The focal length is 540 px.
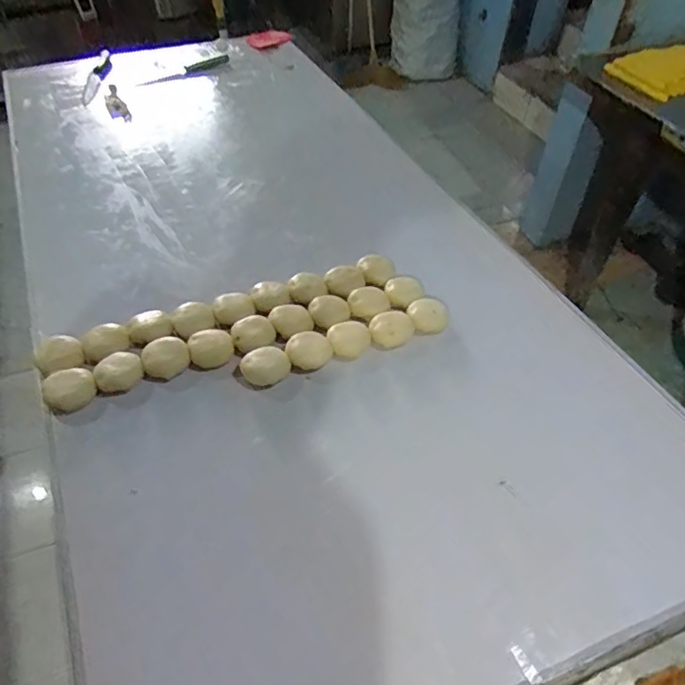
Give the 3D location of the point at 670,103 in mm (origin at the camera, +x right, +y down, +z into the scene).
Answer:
(843, -614, 1390)

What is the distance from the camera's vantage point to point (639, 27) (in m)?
1.684

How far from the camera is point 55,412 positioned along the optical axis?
690mm

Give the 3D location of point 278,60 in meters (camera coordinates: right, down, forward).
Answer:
(-0.179, -0.789, 1.513)

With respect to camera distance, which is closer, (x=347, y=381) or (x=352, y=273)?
(x=347, y=381)

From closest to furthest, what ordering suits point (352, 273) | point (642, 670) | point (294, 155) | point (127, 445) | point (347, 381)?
point (642, 670), point (127, 445), point (347, 381), point (352, 273), point (294, 155)

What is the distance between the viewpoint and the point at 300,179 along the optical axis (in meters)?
1.147

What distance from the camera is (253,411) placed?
0.737 meters

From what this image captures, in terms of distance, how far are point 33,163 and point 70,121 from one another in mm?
213

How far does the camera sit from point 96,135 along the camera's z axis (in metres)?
1.235

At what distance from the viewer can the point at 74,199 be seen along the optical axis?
1.060 meters

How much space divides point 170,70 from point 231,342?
115.1cm

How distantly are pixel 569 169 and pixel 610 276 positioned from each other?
442 mm

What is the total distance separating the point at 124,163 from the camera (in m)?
1.181

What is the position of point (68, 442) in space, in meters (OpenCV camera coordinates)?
(-0.346, 0.126, 0.682)

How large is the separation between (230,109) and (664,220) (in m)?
1.584

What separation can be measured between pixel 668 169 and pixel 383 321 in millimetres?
1635

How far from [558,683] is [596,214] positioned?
78.81 inches

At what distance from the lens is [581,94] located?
181.7 cm

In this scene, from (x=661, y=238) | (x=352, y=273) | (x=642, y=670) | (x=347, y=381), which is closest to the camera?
(x=642, y=670)

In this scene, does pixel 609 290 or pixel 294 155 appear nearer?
pixel 294 155

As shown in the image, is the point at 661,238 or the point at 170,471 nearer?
the point at 170,471

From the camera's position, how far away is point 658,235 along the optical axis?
6.528ft
